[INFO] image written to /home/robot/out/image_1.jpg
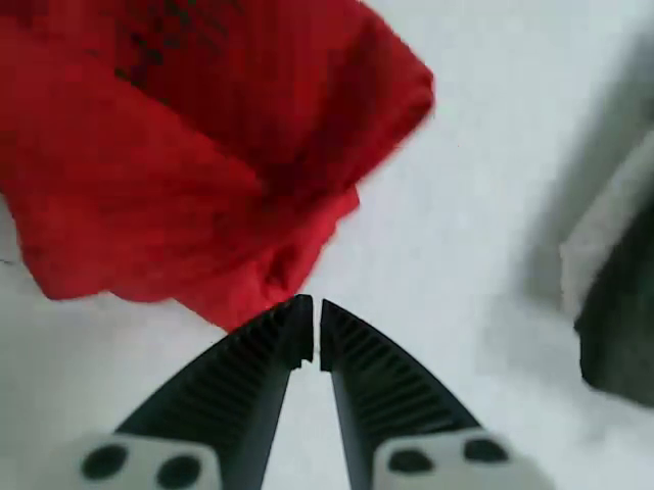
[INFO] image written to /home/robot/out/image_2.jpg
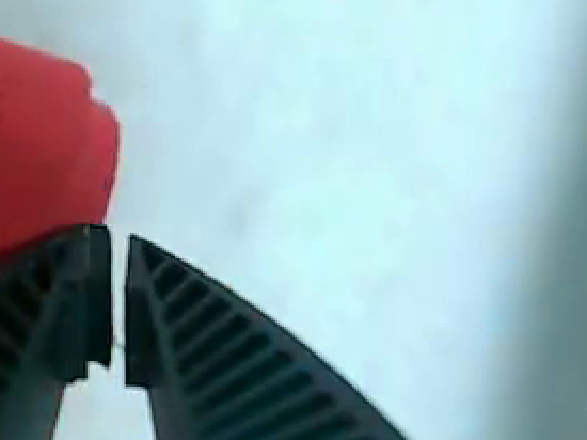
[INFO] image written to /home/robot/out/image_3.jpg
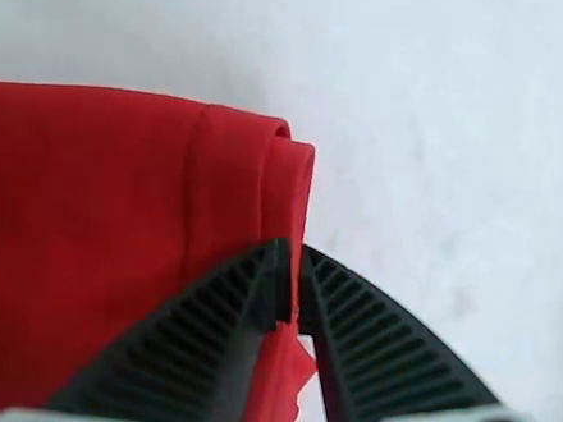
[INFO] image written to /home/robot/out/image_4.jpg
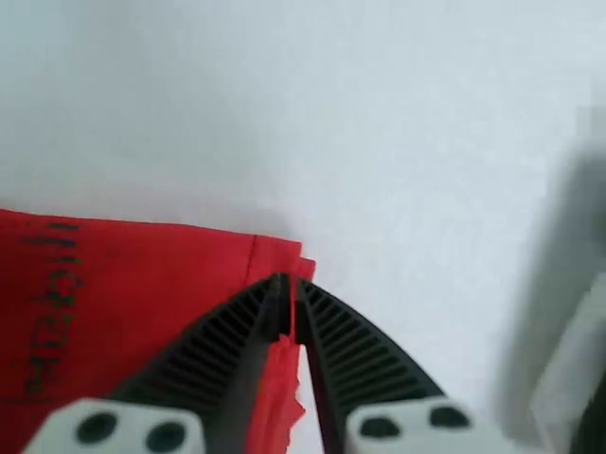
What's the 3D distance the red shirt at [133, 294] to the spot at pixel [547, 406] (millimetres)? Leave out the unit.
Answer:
159
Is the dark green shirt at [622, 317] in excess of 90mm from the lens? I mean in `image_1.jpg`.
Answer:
yes
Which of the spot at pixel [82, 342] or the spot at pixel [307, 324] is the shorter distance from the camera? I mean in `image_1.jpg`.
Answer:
spot at pixel [307, 324]
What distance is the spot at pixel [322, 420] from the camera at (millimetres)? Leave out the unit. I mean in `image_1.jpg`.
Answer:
200
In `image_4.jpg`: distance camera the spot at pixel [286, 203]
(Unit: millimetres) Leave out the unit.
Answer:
163
